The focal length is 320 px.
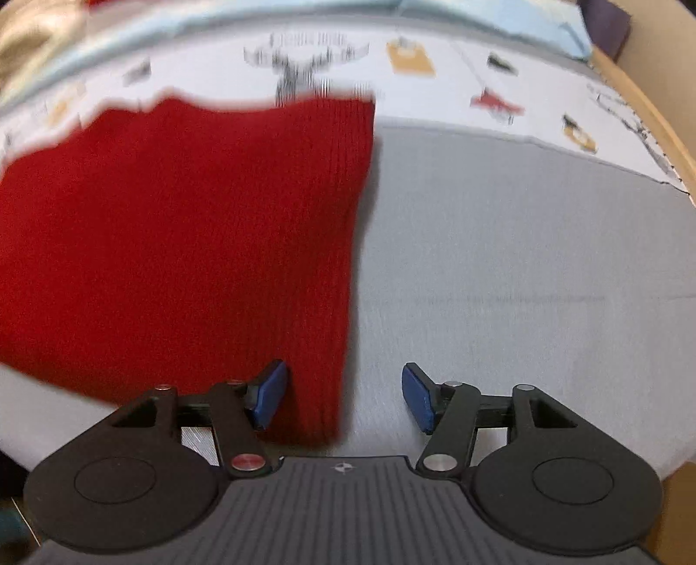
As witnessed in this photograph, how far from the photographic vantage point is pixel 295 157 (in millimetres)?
200

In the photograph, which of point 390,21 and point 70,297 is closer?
point 70,297

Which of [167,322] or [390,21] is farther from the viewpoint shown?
[390,21]

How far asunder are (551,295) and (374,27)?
0.535 metres

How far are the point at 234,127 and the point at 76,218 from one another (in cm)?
14.9

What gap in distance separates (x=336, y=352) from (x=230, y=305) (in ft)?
0.197

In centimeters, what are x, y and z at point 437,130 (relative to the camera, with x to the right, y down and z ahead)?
(9.5, -16.5, 29.6)

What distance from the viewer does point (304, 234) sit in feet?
0.588

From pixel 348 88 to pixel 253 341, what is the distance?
12.39 inches

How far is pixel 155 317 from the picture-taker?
0.156 meters

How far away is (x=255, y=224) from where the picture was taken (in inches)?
7.11

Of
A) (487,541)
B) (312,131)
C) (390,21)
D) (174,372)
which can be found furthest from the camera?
(390,21)

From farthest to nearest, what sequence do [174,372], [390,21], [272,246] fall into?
[390,21]
[272,246]
[174,372]

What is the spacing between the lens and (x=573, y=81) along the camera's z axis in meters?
0.421

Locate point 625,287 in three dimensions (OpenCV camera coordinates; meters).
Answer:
(0.262, -0.005, 0.222)

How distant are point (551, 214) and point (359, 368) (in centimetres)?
22.7

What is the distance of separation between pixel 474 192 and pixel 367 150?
10.6 centimetres

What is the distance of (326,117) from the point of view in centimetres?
21.8

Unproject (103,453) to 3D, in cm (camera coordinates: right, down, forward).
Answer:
(-5.0, 3.4, 4.8)

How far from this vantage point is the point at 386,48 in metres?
0.390

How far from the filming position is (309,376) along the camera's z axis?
0.149 metres

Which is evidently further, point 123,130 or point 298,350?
point 123,130

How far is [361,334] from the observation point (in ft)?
0.651
